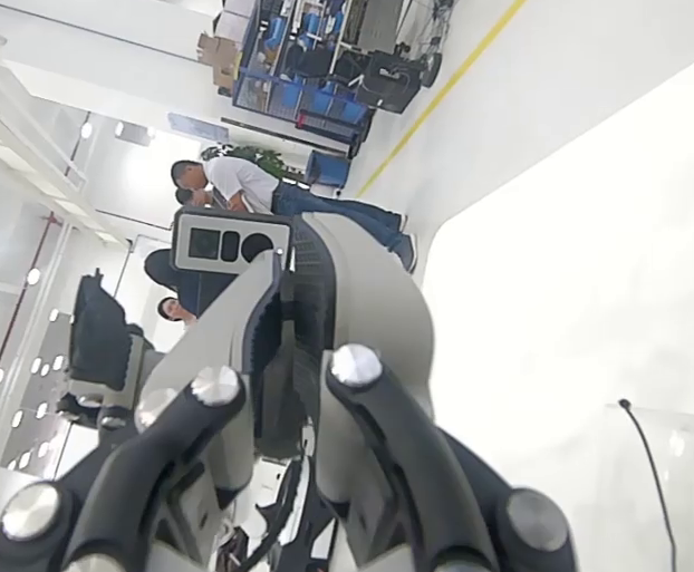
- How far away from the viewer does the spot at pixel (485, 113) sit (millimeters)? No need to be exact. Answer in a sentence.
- In this image, the depth of the spot at pixel (485, 113) is roughly 2512 mm.
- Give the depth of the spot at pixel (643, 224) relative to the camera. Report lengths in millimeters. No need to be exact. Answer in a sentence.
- The scene depth at the spot at pixel (643, 224) is 393 mm.
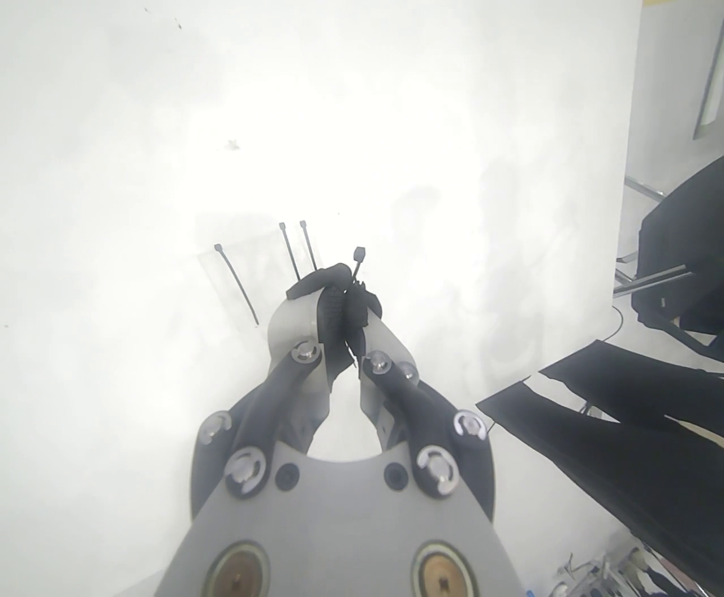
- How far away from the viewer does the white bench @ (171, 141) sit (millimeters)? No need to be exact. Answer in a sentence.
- In this image, the depth of the white bench @ (171, 141) is roughly 205 mm.
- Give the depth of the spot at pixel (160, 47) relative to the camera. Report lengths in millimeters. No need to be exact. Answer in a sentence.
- The scene depth at the spot at pixel (160, 47) is 189 mm.
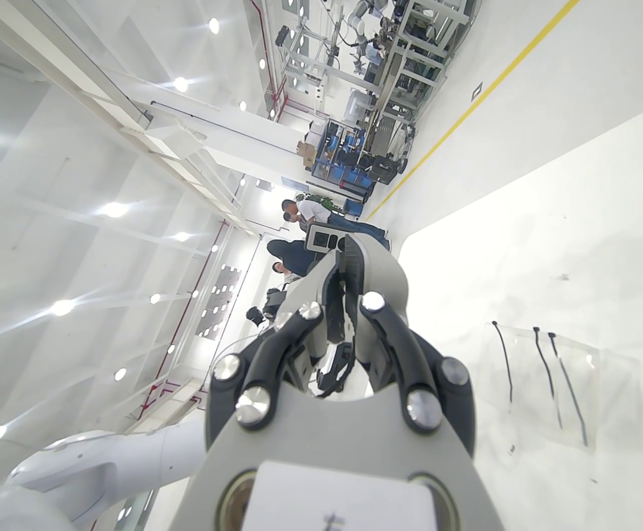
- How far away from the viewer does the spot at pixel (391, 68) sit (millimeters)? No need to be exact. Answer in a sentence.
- In this image, the depth of the spot at pixel (391, 68) is roughly 3314 mm.
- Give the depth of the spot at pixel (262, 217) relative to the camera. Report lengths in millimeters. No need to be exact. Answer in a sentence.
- The scene depth at the spot at pixel (262, 217) is 6216 mm.
